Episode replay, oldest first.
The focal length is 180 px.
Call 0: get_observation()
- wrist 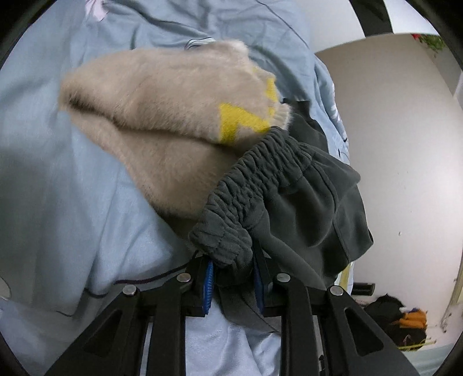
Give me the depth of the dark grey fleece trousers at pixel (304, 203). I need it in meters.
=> 0.125 meters
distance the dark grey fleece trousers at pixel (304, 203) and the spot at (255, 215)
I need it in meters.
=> 0.044 meters
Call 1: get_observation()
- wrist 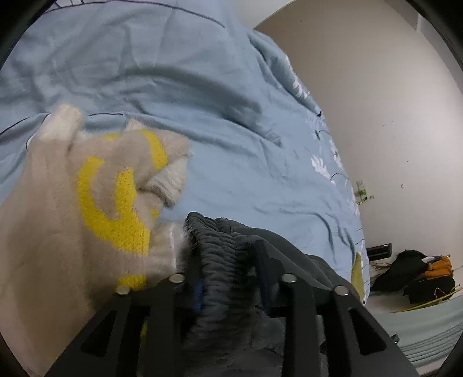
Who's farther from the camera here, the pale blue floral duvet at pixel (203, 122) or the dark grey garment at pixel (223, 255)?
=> the pale blue floral duvet
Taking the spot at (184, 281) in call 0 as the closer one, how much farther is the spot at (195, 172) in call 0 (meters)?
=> 0.053 meters
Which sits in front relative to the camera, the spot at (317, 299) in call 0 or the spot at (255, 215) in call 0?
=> the spot at (317, 299) in call 0
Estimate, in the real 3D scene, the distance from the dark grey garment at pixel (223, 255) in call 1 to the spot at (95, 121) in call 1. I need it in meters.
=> 0.181 meters
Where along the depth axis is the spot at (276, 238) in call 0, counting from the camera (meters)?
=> 0.113 meters
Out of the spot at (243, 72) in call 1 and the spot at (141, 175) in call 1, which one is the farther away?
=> the spot at (243, 72) in call 1
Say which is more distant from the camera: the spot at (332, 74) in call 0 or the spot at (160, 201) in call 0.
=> the spot at (332, 74) in call 0
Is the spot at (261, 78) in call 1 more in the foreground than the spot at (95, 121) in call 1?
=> no
